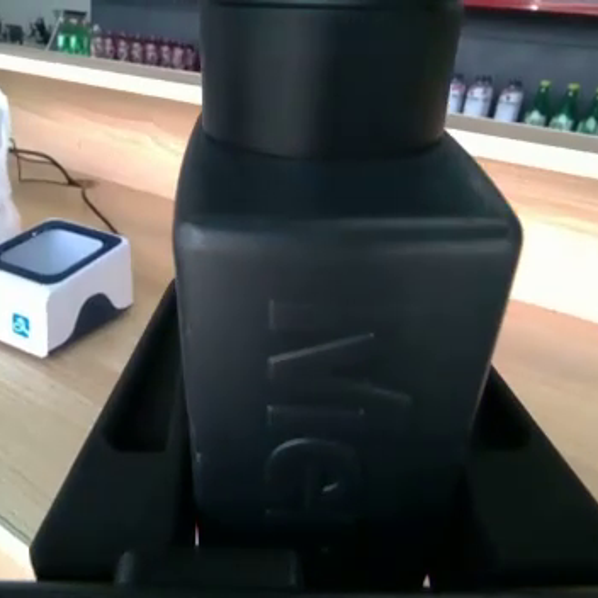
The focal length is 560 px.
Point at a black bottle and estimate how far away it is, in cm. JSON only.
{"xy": [349, 228], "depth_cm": 5.4}
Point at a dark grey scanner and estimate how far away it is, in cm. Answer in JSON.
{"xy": [318, 466], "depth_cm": 6.9}
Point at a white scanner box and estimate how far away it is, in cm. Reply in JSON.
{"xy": [46, 286], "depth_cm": 40.7}
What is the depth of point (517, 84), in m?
1.88
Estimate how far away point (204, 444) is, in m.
0.07
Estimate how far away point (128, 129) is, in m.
0.81
